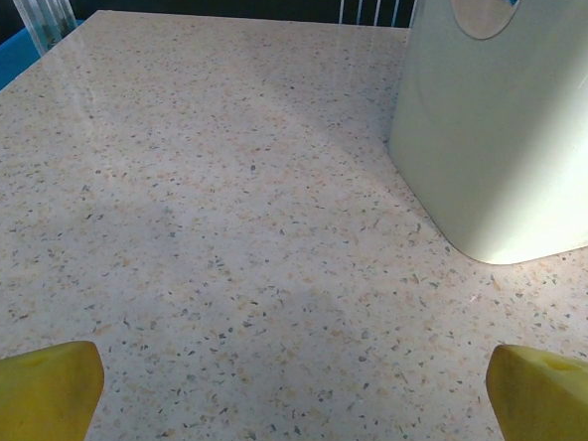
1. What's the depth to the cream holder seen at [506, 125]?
15.7 cm
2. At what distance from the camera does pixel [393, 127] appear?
25.0 cm
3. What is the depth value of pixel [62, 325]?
17.5 cm
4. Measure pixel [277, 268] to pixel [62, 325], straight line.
10.5 cm
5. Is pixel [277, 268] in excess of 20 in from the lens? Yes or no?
no
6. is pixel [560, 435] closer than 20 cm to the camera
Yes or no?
yes
